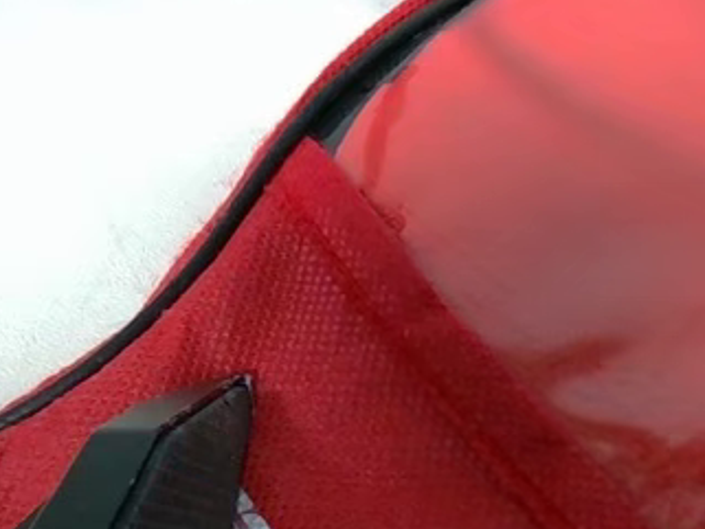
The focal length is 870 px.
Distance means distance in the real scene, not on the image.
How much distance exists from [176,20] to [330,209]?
0.073 metres

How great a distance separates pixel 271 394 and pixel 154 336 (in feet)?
0.062

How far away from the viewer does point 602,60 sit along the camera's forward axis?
0.418ft

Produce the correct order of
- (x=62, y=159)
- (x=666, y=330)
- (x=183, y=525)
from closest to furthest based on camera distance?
(x=183, y=525)
(x=666, y=330)
(x=62, y=159)

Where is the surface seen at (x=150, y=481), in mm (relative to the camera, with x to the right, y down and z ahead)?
(-17, 18, 73)

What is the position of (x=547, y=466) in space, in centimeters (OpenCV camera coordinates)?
(2.2, 2.3, 9.4)

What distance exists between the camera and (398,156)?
123 millimetres

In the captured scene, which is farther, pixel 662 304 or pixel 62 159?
pixel 62 159

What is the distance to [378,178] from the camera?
0.400 feet

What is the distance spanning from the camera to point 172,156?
5.84 inches

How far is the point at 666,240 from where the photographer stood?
0.113 metres

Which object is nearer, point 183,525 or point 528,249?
point 183,525

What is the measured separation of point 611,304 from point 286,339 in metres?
0.042

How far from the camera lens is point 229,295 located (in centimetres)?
11.2

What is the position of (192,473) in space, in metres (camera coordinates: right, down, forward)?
(-0.015, 0.020, 0.082)

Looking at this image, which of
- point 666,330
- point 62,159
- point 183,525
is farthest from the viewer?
point 62,159

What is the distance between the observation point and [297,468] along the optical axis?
10.0 cm

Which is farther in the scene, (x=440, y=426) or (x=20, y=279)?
(x=20, y=279)

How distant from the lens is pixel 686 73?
0.124 metres

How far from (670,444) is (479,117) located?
5.4 cm

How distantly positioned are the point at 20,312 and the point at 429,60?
73mm

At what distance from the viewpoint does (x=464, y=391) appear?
10.1 centimetres
